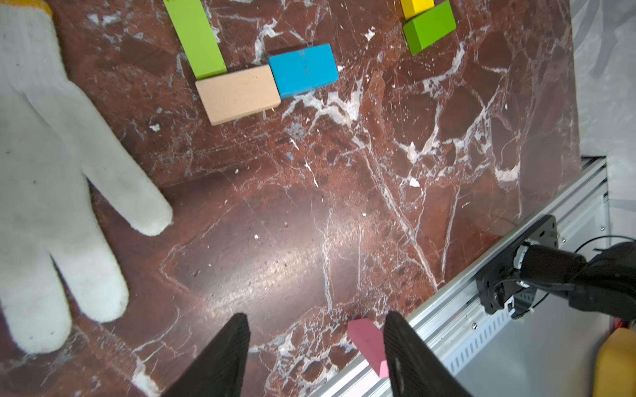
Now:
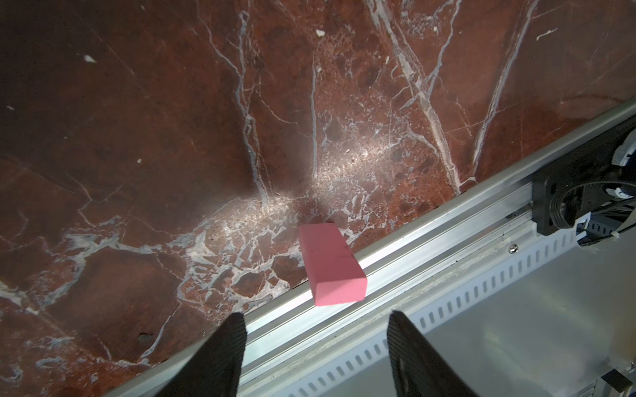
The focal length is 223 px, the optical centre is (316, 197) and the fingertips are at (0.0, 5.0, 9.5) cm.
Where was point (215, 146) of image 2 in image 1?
[308, 276]
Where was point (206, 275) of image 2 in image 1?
[287, 365]
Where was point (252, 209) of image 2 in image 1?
[321, 313]
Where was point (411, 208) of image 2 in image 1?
[411, 303]
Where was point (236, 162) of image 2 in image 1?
[317, 284]
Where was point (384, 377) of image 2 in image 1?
out of view
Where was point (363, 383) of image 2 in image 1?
out of view
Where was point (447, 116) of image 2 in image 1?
[425, 247]
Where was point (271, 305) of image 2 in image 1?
[326, 387]
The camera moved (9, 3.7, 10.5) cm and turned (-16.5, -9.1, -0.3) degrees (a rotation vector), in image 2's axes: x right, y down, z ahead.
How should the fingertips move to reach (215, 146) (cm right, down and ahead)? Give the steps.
In image 1: (308, 276)
Lens distortion: small
Without the rotation = (308, 276) rotated by (16.5, 9.1, 0.3) degrees = (343, 209)
Disparity in x = 343 - 215 = 128 px
Pixels from centre = 343 - 316 = 27 px
Depth = (focal length * move right - pixels from centre * move ahead) / disparity = (223 * 9 - 27 * 10.5) / 128 = (2007 - 283.5) / 128 = 1723.5 / 128 = 13.5 cm
Right of the camera: about -6.1 cm
Down from the camera: about -2.9 cm
From the fingertips = (right, down, depth) - fingertips = (-6.1, -2.9, 13.5) - (0.0, 5.0, 9.5) = (-6.1, -7.9, 4.0) cm
Between the fingers? no
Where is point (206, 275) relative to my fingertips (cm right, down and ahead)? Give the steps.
In image 1: (287, 365)
Lens distortion: small
Without the rotation = (287, 365) rotated by (16.5, 9.1, 0.3) degrees = (324, 279)
Disparity in x = 324 - 206 = 118 px
Pixels from centre = 324 - 316 = 8 px
Depth = (focal length * move right - pixels from centre * move ahead) / disparity = (223 * 9 - 8 * 10.5) / 118 = (2007 - 84) / 118 = 1923 / 118 = 16.3 cm
Right of the camera: about -8.1 cm
Down from the camera: about 5.4 cm
From the fingertips = (right, down, depth) - fingertips = (-8.1, 5.4, 16.3) - (0.0, 5.0, 9.5) = (-8.1, 0.4, 6.8) cm
Between the fingers? no
